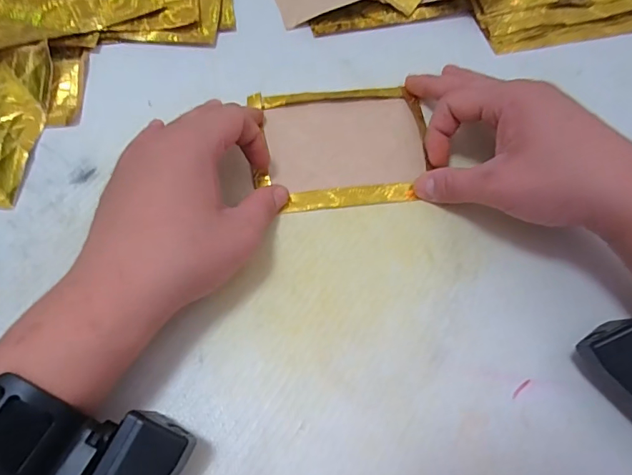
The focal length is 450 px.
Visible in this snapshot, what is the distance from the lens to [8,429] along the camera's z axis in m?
0.176

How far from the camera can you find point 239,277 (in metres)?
0.275

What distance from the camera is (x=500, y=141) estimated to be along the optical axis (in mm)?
266

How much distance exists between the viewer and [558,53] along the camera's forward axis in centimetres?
36.8

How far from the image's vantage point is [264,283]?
0.894 ft

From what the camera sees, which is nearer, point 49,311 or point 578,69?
point 49,311

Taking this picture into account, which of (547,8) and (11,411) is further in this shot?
(547,8)

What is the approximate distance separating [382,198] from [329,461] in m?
0.162

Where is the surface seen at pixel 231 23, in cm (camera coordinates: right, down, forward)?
(-6.8, -17.3, 36.9)

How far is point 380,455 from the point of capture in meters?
0.232

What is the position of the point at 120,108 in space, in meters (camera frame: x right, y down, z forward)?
(-0.140, -0.093, 0.326)

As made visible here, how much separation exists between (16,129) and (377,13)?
0.938 ft

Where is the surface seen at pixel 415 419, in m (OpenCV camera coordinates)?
(0.053, 0.097, 0.241)

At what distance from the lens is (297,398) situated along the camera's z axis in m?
0.242

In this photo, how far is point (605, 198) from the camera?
0.731 ft

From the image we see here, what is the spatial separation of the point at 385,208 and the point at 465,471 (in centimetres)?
15.6

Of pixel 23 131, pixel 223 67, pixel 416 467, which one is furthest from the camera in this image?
pixel 223 67

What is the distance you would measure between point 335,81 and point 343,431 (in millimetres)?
246

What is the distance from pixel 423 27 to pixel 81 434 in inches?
14.43

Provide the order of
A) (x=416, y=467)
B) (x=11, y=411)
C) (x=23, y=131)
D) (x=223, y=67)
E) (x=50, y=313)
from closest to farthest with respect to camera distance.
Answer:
(x=11, y=411) < (x=50, y=313) < (x=416, y=467) < (x=23, y=131) < (x=223, y=67)

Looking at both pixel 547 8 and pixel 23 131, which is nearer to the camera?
pixel 23 131

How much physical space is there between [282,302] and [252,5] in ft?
0.862

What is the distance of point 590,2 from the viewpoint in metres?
0.385
